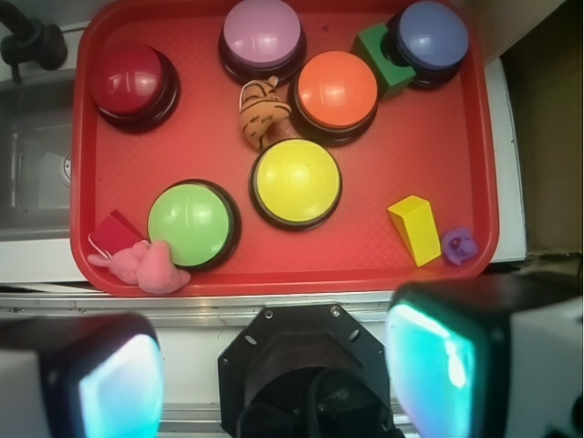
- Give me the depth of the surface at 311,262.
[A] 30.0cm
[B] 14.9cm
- [A]
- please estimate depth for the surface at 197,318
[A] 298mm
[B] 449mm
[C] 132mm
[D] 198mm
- [A]
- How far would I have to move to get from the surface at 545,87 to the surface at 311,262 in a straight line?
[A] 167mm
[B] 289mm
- [B]
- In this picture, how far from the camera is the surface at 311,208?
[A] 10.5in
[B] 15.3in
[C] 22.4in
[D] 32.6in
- [A]
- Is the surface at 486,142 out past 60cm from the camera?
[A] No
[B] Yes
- [A]
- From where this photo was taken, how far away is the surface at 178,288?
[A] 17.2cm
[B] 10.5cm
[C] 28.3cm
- [C]
